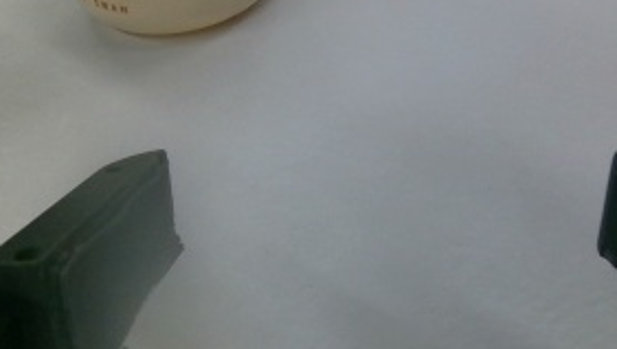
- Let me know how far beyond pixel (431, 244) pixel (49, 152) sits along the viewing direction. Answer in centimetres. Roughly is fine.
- Pixel (49, 152) is farther by 4 centimetres.
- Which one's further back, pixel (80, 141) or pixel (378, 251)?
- Pixel (80, 141) is the farther one.
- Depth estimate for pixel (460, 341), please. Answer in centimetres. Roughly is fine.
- Pixel (460, 341) sits about 13 centimetres away.
